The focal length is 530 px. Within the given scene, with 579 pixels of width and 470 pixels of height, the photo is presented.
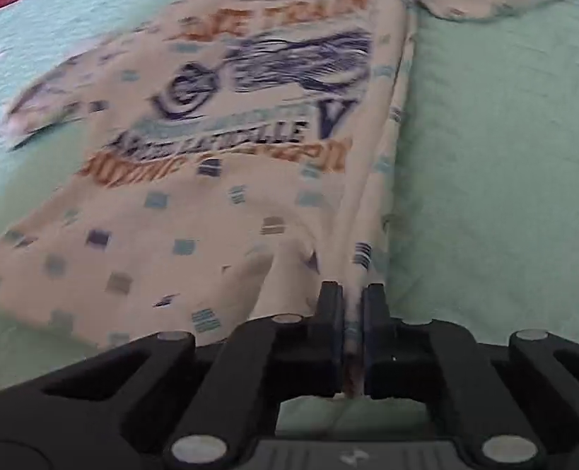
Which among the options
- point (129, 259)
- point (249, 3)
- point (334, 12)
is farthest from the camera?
point (249, 3)

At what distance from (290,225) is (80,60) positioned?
16.65 inches

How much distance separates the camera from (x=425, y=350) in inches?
3.47

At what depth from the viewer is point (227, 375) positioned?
3.05 inches

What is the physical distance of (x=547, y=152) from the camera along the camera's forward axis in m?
0.216

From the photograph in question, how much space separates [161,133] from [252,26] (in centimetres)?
12.3

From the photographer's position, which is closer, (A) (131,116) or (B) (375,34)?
(B) (375,34)

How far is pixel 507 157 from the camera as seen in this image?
225 mm

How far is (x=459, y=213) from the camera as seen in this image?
219mm

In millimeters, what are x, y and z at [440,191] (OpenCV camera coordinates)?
(68, -19, 231)

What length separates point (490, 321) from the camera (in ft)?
0.601

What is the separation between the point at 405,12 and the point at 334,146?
0.428 ft

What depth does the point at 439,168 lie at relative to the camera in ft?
0.782

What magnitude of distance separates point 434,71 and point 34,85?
434 mm

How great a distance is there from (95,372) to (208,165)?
0.181 m

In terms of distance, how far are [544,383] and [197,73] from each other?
358 millimetres

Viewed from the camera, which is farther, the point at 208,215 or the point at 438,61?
the point at 438,61

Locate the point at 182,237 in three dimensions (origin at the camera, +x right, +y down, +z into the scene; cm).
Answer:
(-4.6, 0.2, 22.5)

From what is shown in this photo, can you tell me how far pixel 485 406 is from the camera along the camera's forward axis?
0.219 ft

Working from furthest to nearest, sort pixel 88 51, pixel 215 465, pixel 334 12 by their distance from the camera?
pixel 88 51, pixel 334 12, pixel 215 465

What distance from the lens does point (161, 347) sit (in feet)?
0.282

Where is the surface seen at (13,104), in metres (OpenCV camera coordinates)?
(-0.302, -0.129, 0.499)

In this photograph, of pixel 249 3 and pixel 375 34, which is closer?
pixel 375 34
